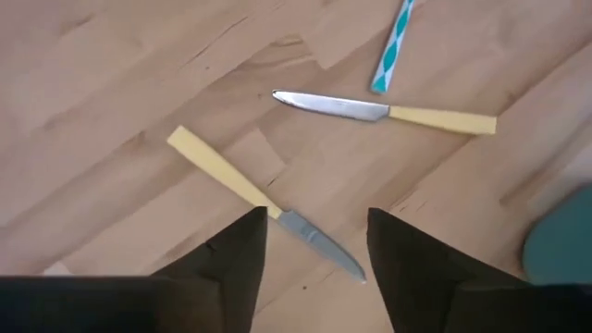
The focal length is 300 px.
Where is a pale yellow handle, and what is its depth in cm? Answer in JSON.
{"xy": [188, 143], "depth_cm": 23.8}
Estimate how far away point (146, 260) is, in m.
0.245
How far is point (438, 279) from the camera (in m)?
0.063
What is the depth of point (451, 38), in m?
0.292
